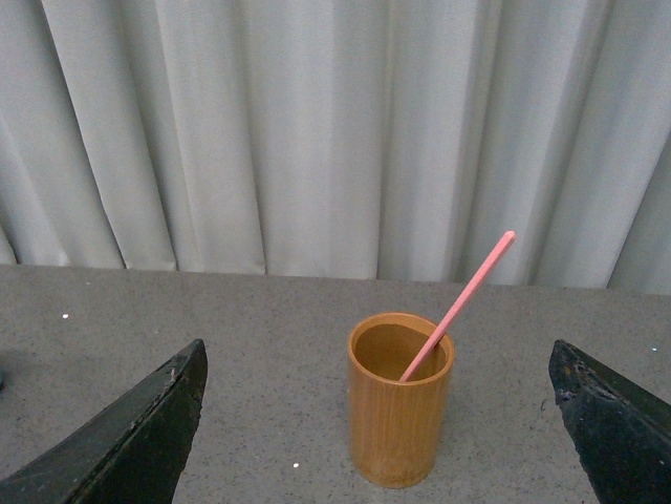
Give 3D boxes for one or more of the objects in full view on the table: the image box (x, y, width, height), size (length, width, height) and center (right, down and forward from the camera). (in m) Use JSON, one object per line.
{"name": "brown cup", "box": [348, 313, 107, 175], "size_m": [0.078, 0.078, 0.129], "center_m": [0.050, 0.130, 0.355]}

